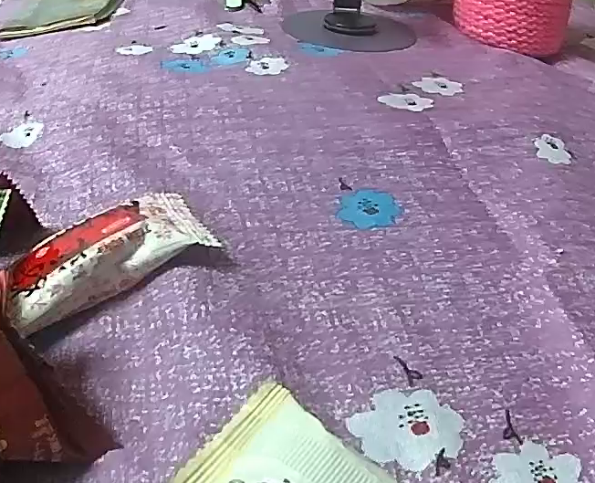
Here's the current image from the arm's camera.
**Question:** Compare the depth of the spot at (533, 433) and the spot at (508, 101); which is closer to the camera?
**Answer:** the spot at (533, 433)

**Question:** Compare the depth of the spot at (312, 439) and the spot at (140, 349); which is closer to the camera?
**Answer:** the spot at (312, 439)

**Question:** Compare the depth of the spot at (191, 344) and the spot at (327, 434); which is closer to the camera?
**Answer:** the spot at (327, 434)

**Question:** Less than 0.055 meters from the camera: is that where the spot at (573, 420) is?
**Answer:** nope

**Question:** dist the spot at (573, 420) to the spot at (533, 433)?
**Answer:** 0.013 meters

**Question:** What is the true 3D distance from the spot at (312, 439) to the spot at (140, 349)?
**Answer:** 0.060 meters

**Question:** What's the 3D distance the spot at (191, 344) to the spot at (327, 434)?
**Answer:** 0.053 meters

